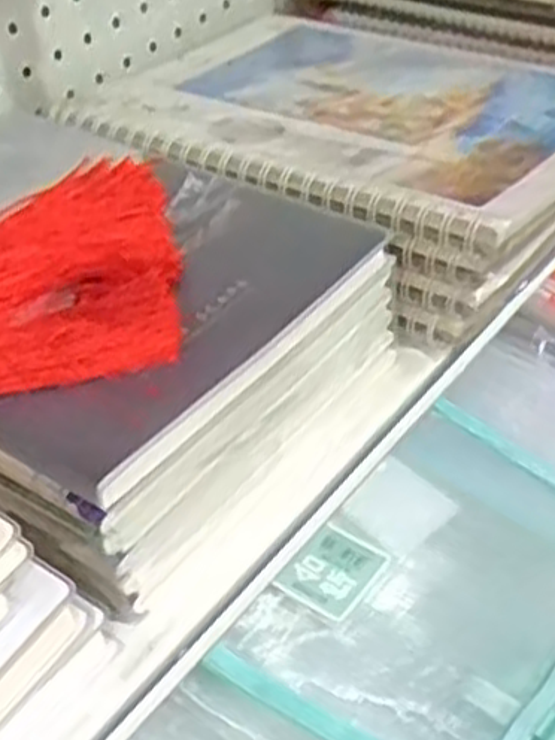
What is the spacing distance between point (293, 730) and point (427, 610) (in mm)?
108

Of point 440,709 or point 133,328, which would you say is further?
point 440,709

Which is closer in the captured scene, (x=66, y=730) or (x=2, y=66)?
(x=66, y=730)

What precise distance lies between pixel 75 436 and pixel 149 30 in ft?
1.289

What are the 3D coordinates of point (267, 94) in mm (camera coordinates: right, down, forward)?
(-5, -157, 591)

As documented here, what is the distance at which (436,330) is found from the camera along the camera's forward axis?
48.6 cm

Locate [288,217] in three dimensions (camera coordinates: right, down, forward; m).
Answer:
(0.005, -0.068, 0.455)

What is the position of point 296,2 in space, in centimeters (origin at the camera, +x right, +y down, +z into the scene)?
(1.4, -26.3, 74.6)

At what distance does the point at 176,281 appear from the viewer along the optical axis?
421 mm

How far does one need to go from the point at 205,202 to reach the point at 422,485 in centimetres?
26.1

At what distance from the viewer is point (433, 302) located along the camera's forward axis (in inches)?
18.90

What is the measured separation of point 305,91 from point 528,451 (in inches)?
10.46

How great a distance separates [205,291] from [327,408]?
7.4 cm

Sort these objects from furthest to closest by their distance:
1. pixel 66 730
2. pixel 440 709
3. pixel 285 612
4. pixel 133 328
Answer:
pixel 285 612, pixel 440 709, pixel 133 328, pixel 66 730

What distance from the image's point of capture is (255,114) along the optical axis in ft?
1.849

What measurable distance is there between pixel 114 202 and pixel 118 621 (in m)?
0.192

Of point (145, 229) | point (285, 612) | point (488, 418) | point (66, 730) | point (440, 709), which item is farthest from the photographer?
point (488, 418)

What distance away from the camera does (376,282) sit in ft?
1.462

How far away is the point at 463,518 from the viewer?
620 mm

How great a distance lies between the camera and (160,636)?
0.379 meters

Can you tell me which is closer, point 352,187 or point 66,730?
point 66,730

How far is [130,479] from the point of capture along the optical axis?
1.152 ft

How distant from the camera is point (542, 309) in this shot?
817 millimetres
